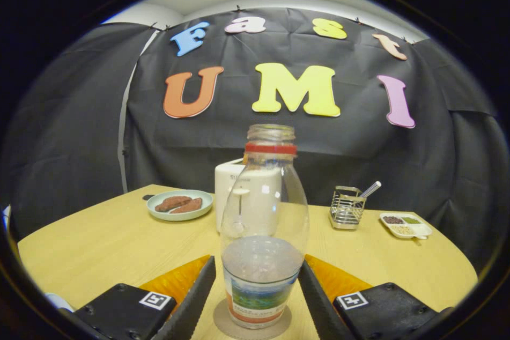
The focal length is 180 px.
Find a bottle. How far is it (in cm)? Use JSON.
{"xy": [265, 222], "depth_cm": 10.0}
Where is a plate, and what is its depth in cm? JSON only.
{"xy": [179, 193], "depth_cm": 58.7}
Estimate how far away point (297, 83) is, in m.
0.562
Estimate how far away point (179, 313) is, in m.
0.063
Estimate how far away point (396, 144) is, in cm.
50.6
